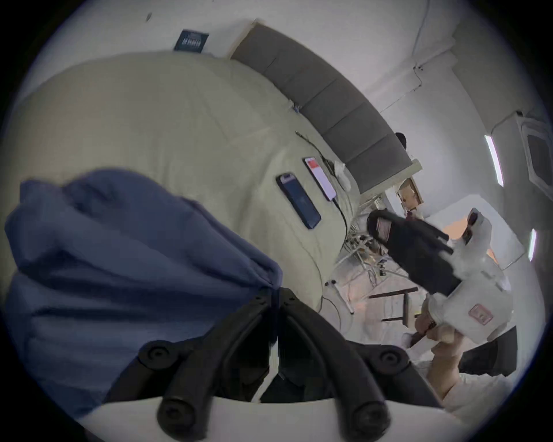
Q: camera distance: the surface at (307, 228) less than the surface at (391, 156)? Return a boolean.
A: True
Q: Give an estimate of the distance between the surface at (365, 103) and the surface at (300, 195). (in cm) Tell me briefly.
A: 52.6cm
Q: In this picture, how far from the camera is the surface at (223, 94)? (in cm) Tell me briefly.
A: The depth is 37.8cm.
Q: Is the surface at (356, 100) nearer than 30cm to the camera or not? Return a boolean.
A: False
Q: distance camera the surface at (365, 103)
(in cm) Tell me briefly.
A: I'd estimate 49.0cm.
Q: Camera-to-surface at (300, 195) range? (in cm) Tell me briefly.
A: 39.7cm or so.
